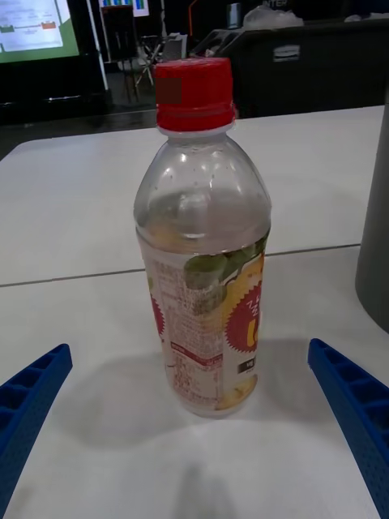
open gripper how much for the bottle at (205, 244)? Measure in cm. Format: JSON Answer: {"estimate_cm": 6.2}
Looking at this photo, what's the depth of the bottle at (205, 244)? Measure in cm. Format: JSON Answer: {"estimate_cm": 13.7}
